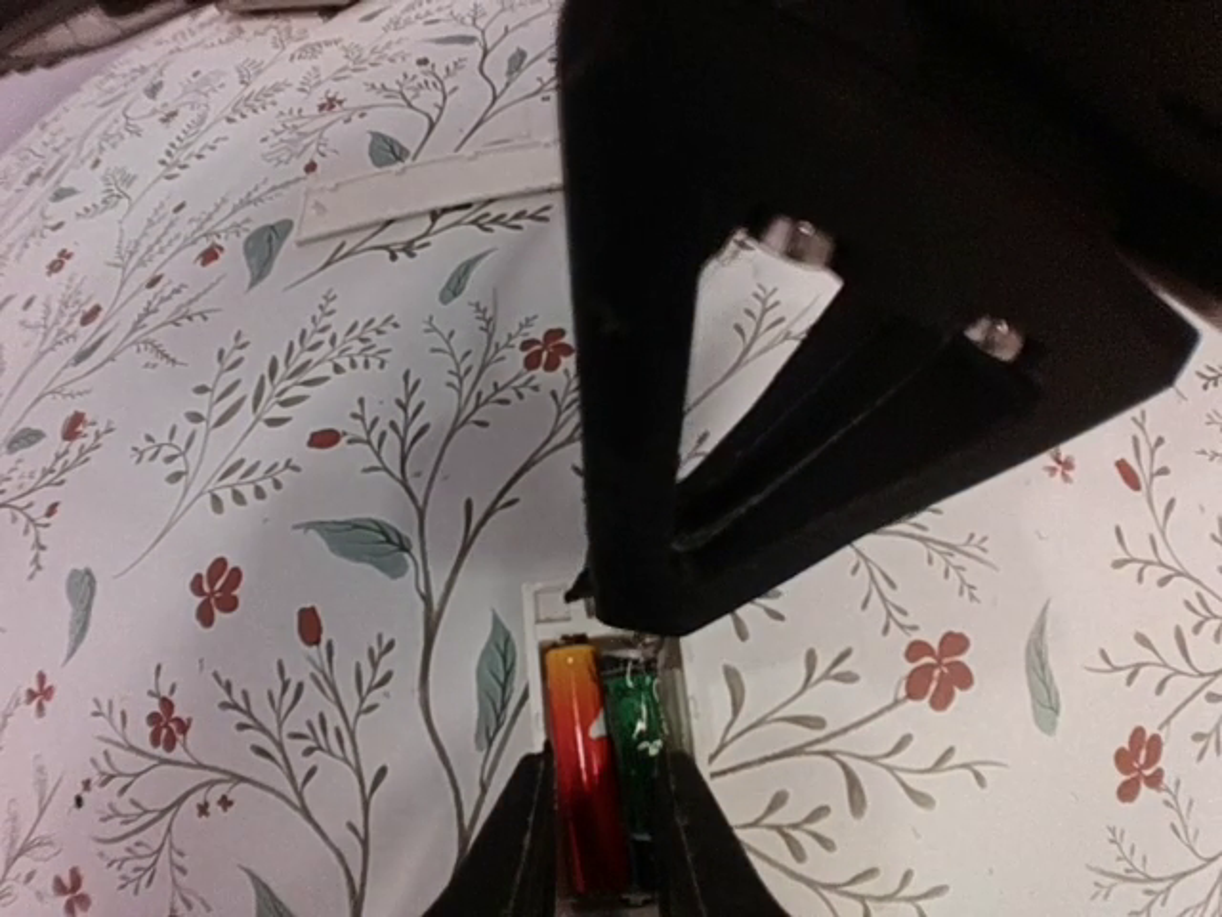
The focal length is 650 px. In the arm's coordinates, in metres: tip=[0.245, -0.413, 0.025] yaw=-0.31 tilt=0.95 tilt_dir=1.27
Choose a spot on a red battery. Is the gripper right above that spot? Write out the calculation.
Red battery: at (587, 791)
Going straight down, the gripper lands at: (608, 779)
Offset right in the picture ≈ -0.004 m
Offset up in the picture ≈ -0.002 m
Picture right, in the arm's axes = (cos(yaw), sin(yaw)) = (cos(-0.31), sin(-0.31)) = (0.952, -0.305)
Picture up, in the arm's axes = (-sin(yaw), cos(yaw)) = (0.305, 0.952)
Move = offset right × picture right + offset up × picture up = -0.004 × (0.952, -0.305) + (-0.002) × (0.305, 0.952) = (-0.004, -0.001) m
Target = tip + move = (0.245, -0.413) + (-0.004, -0.001) = (0.241, -0.414) m
Distance to move = √((-0.004)² + (-0.001)²) = 0.004 m
Lined up (within 0.02 m)? 0.004 < 0.02, so yes
